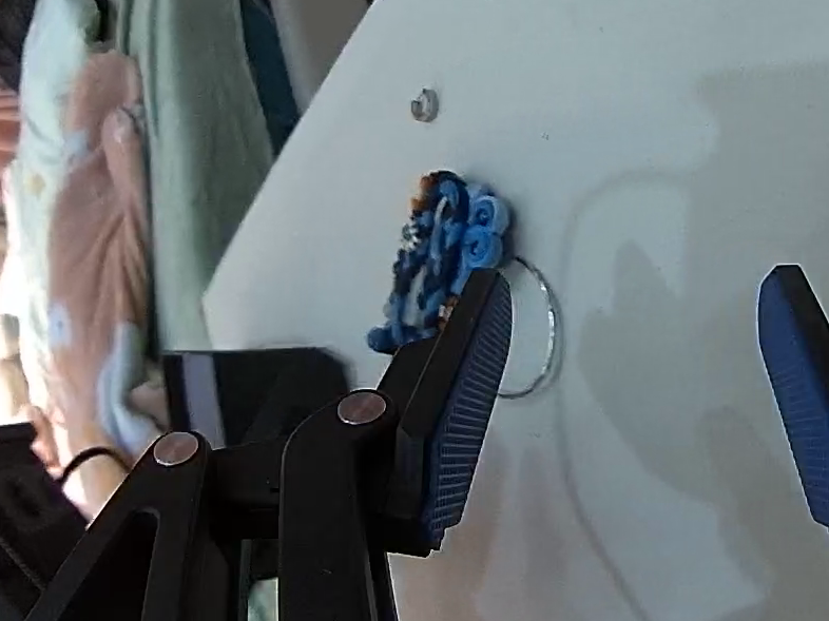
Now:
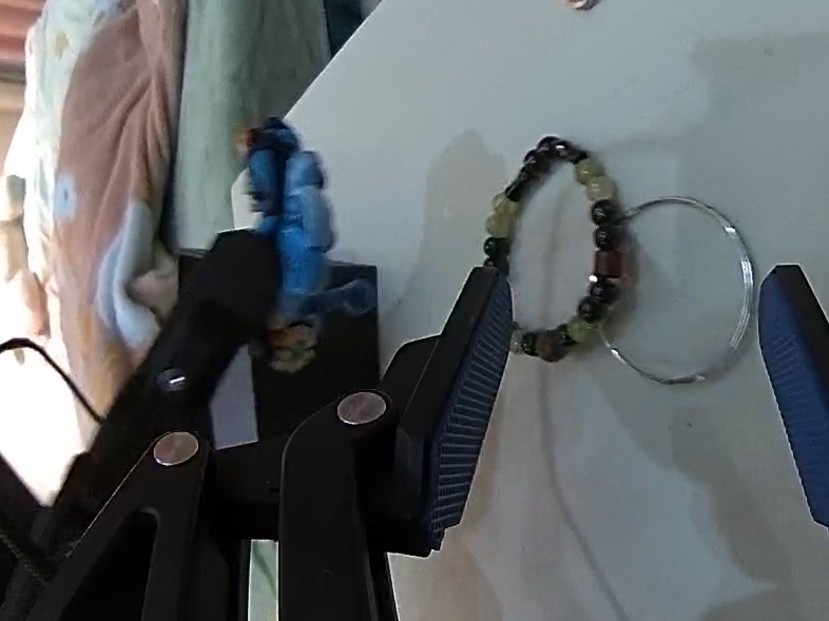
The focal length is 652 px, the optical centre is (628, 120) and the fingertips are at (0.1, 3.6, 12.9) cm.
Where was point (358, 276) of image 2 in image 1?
[308, 353]
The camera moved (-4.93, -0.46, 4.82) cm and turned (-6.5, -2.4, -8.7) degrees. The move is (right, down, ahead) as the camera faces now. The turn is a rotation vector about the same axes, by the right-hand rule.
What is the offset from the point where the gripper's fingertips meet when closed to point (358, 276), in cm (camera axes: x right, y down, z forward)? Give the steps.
Same point in image 1: (308, 353)
Lens distortion: too large to triangulate
Estimated depth ≈ 24.4 cm
Right of the camera ≈ -11.0 cm
Down from the camera ≈ 6.4 cm
Offset = (right, down, depth) - fingertips = (-11.0, 6.4, 24.4) - (0.1, 3.6, 12.9) = (-11.1, 2.8, 11.5) cm
If I closed now, would that point be between the fingertips? no
